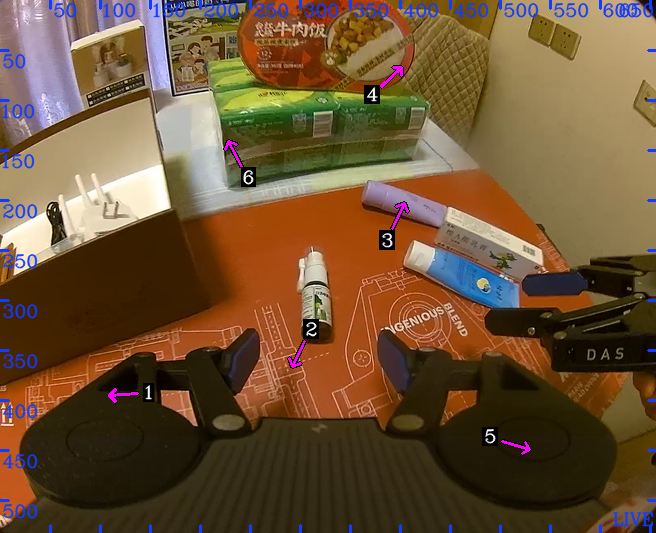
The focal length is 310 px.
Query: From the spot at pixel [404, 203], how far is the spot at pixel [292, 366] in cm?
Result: around 22 centimeters
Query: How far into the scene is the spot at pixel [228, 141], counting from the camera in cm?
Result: around 30 centimeters
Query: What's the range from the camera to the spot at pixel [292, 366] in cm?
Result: around 23 centimeters
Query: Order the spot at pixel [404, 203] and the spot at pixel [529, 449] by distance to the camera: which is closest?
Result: the spot at pixel [529, 449]
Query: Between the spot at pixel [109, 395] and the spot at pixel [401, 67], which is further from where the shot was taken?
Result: the spot at pixel [401, 67]
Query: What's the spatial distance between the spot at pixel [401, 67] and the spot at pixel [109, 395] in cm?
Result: around 41 centimeters
